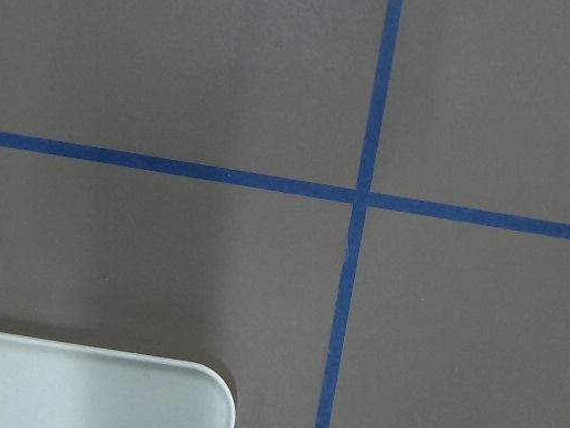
the spot at pixel <225, 316> z distance from camera: 0.354 metres
the spot at pixel <293, 244> range from camera: 0.355 metres
3D distance between the spot at pixel <216, 157> and the spot at pixel <293, 244>: 0.081 metres
depth at the spot at pixel <376, 164>: 0.357 metres
depth at the spot at pixel <517, 316>: 0.364 metres
distance from the spot at pixel <395, 92> to the spot at pixel <517, 316>: 0.179 metres
depth at the spot at pixel <395, 92>: 0.356 metres
